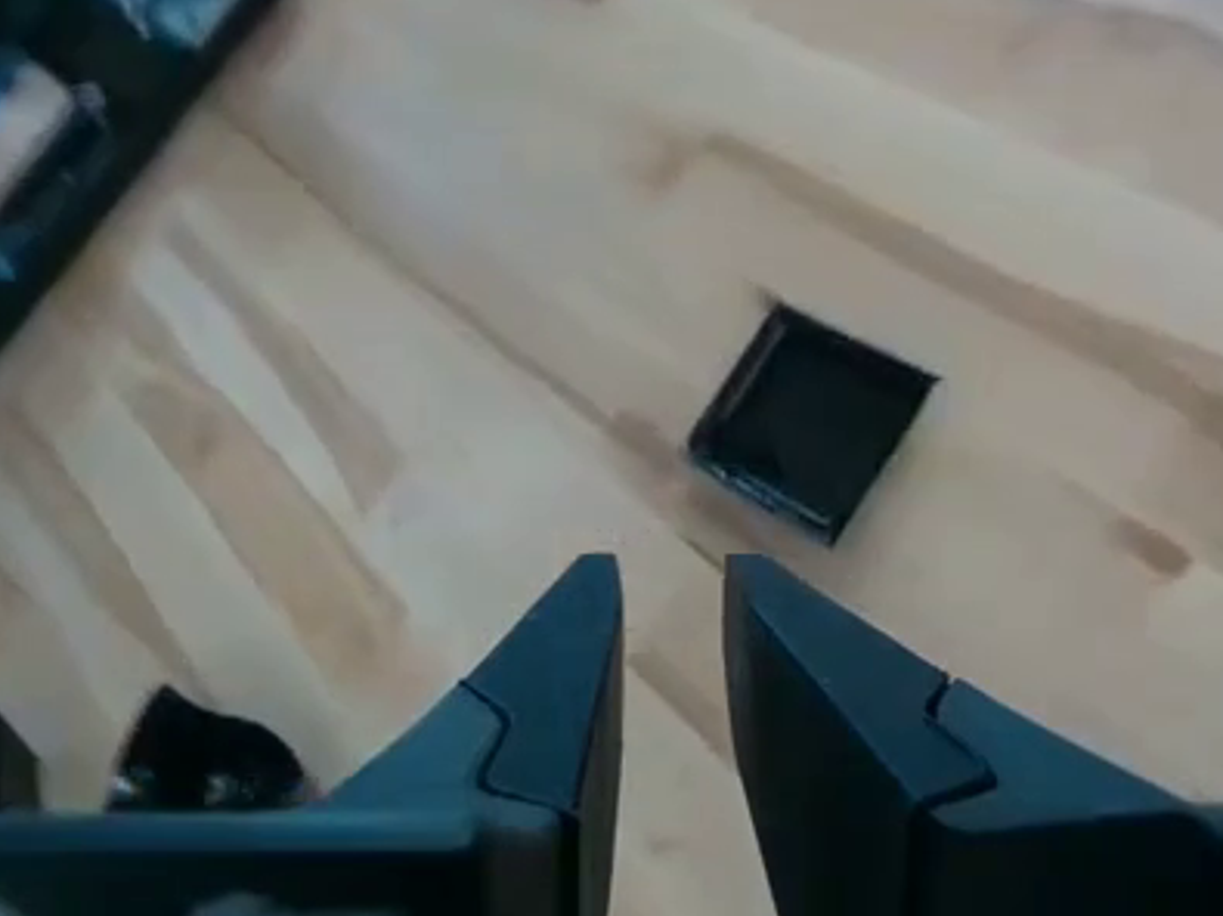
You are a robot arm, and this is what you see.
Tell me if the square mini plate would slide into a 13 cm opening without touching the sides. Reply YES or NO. YES.
